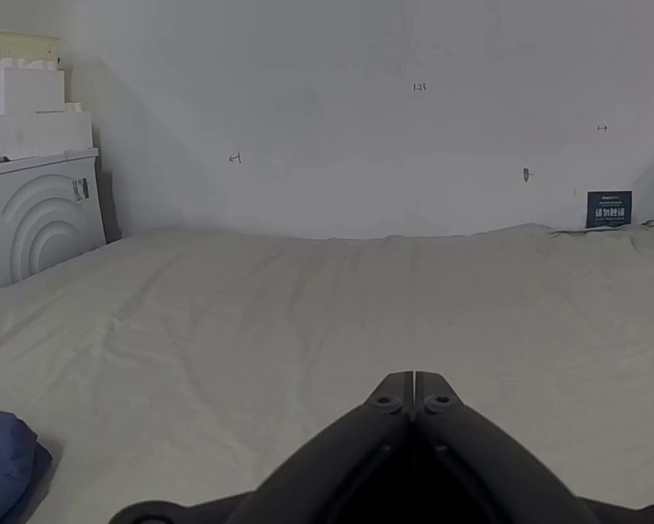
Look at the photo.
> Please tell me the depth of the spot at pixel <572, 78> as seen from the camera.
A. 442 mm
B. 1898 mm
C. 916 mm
C. 916 mm
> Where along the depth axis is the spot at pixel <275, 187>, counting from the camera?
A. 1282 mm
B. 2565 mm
A. 1282 mm
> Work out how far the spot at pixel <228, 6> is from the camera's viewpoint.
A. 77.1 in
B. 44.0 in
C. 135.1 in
B. 44.0 in
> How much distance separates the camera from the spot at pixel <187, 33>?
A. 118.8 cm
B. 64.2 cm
A. 118.8 cm
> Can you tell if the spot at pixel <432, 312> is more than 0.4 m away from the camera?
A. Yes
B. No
A. Yes
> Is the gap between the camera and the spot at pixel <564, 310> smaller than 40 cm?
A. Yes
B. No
B. No
